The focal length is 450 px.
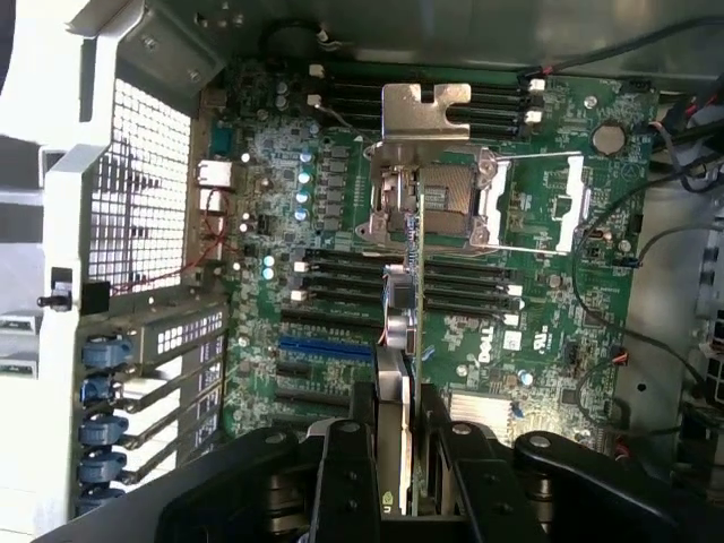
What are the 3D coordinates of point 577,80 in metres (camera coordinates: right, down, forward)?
(0.145, -0.131, 0.296)

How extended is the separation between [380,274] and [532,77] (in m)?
0.164

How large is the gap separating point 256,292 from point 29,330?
0.189 metres

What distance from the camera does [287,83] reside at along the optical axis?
32.0cm

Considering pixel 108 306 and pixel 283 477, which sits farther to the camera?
pixel 108 306

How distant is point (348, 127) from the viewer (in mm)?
318

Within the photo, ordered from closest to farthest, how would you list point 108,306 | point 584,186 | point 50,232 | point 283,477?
1. point 283,477
2. point 50,232
3. point 108,306
4. point 584,186

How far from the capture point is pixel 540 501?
98mm

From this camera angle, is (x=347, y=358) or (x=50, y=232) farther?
(x=347, y=358)

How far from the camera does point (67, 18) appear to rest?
0.600ft

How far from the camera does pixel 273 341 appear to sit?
33.7cm

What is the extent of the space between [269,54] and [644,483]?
1.071 ft

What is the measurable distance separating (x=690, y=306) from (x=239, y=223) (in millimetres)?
327

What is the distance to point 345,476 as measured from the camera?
0.087 m

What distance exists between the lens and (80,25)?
187mm

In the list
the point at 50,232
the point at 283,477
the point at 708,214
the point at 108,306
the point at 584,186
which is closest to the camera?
the point at 283,477

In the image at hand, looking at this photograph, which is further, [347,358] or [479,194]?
[347,358]

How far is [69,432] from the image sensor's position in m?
0.191

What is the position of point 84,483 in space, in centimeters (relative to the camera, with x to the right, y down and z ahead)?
(-14.1, 10.5, 22.4)

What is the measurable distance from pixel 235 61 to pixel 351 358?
0.767ft

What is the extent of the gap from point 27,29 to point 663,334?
0.549 m

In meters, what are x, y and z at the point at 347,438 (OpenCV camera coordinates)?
(-0.003, 0.038, 0.105)

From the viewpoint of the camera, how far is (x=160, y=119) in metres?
0.258
